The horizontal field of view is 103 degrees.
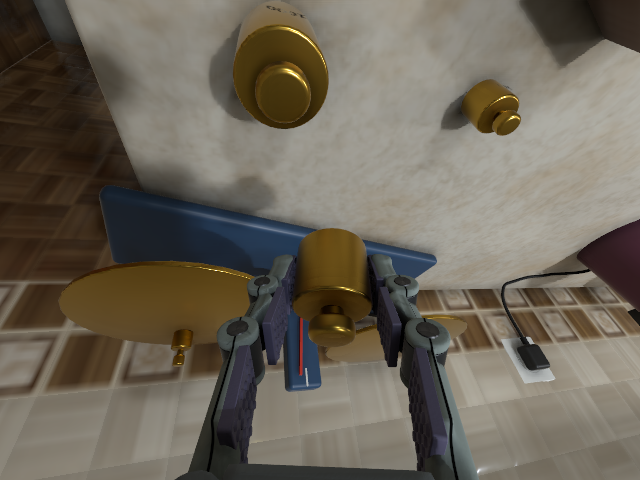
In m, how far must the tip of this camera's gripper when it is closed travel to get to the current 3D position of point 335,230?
0.031

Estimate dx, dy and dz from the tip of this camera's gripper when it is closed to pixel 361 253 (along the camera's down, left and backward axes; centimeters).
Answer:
(-1.8, -1.7, -0.2)

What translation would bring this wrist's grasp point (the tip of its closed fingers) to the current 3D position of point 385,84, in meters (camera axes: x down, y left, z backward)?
(-0.147, -0.045, -0.060)

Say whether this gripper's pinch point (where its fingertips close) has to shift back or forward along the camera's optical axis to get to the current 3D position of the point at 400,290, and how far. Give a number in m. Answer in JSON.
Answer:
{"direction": "back", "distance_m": 0.025}

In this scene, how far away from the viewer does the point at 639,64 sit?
212mm

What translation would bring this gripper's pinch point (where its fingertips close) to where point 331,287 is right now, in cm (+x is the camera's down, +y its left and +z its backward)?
(-0.4, 0.1, 2.0)

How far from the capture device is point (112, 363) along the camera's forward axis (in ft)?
1.133

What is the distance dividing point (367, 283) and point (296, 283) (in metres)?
0.037

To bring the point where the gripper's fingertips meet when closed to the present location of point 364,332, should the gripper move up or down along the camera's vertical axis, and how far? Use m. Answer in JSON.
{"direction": "down", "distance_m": 0.077}

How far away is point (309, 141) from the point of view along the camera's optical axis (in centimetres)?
22.8

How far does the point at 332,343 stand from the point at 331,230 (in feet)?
0.192

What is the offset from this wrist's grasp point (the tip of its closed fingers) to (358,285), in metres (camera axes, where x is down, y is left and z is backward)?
(-0.004, -0.012, 0.016)

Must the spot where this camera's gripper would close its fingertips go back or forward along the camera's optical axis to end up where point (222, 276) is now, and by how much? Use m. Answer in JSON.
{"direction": "forward", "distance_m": 0.062}

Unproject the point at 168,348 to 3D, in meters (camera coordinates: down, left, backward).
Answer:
(0.159, 0.222, -0.371)

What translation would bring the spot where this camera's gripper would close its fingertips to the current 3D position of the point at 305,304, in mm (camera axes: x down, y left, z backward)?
(7, 14, 9)

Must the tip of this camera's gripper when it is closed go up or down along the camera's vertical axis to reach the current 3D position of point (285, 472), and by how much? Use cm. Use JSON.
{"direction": "down", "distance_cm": 1.6}

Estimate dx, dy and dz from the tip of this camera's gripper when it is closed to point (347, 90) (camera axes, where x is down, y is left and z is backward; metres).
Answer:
(-0.142, -0.015, -0.060)

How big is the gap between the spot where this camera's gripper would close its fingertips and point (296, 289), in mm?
21

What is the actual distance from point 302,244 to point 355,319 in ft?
0.168

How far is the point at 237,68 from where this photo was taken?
133 millimetres
